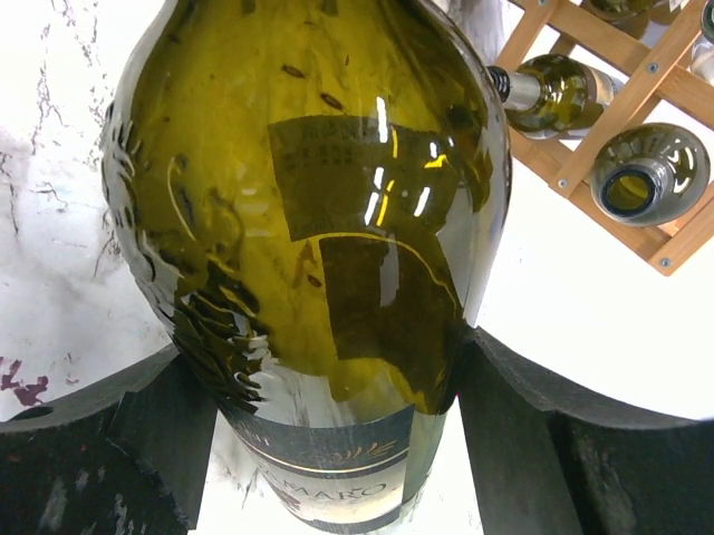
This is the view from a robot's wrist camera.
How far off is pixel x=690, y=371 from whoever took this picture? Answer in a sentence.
From where the picture was taken, pixel x=690, y=371 is about 53.9 centimetres away.
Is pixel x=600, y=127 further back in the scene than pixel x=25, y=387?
Yes.
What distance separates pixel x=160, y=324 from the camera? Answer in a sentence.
Seen from the camera, pixel x=160, y=324 lies at a depth of 18.1 centimetres.
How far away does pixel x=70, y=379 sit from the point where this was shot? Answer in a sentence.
From where the picture was taken, pixel x=70, y=379 is about 15.5 centimetres away.
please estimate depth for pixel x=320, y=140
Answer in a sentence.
As far as I can tell, pixel x=320, y=140 is 6.2 centimetres from the camera.
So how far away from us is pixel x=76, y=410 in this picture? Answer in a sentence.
Pixel x=76, y=410 lies at roughly 7.6 centimetres from the camera.
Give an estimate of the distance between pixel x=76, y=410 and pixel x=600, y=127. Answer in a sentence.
The distance of pixel x=76, y=410 from pixel x=600, y=127 is about 39.6 centimetres.
